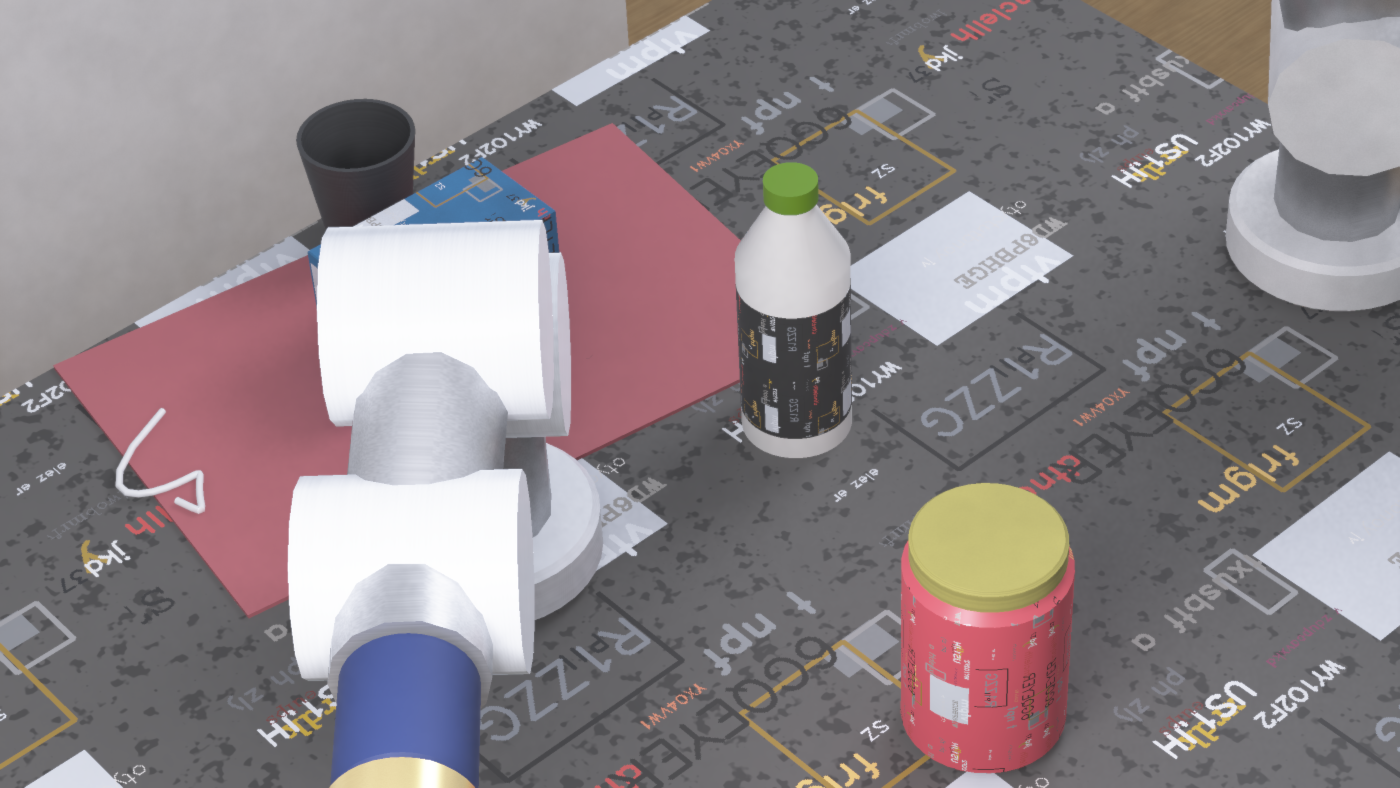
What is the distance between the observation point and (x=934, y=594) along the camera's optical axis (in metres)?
1.506

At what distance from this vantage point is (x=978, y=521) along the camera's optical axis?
5.007 ft

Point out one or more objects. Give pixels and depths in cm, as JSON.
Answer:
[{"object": "cup", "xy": [357, 159], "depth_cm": 191.0}]

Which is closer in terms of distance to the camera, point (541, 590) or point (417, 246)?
point (417, 246)

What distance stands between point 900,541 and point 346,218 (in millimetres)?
410

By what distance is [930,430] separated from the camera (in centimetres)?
177.2

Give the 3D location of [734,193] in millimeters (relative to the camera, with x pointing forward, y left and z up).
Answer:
(1940, -22, 126)

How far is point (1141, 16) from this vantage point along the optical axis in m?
3.334

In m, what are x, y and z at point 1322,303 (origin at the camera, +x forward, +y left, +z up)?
(1.827, -0.370, 0.054)

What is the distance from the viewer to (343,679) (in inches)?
53.28

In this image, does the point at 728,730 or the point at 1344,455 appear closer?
the point at 728,730

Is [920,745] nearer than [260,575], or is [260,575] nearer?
[920,745]

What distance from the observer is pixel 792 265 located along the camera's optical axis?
167.2 centimetres

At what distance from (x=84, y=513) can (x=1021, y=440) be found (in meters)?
0.536

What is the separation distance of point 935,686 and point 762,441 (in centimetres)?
26.1

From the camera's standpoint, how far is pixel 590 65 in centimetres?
255.5

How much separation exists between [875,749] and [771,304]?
25.5 centimetres

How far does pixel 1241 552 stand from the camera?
1.690m
